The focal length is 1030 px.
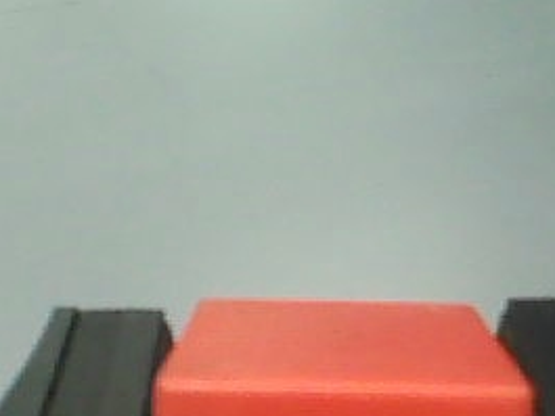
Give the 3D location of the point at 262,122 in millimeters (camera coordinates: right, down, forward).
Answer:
(-23, -128, 1541)

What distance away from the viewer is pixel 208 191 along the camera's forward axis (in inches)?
57.80

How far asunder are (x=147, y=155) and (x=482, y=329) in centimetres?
144.1

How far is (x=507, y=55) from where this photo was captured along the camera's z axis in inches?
61.34

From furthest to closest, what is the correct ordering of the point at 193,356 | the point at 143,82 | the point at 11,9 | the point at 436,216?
the point at 11,9, the point at 143,82, the point at 436,216, the point at 193,356

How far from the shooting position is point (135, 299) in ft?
4.500

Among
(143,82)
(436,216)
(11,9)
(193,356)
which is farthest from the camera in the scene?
(11,9)

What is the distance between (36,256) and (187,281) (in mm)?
220

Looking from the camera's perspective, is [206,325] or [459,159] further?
[459,159]

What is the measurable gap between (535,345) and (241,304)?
33 millimetres

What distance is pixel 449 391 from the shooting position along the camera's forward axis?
0.313ft

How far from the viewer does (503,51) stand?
61.66 inches

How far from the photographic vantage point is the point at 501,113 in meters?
1.480

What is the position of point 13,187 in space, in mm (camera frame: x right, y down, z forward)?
(-380, -32, 1527)

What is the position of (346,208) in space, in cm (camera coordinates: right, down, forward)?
(9.3, 0.0, 141.1)

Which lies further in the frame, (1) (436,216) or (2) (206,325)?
(1) (436,216)

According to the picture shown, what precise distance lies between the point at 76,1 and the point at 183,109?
368mm

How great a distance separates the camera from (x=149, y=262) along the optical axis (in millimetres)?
1401

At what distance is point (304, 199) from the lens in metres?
1.434

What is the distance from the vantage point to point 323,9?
1694mm

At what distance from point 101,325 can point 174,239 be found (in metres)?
1.319
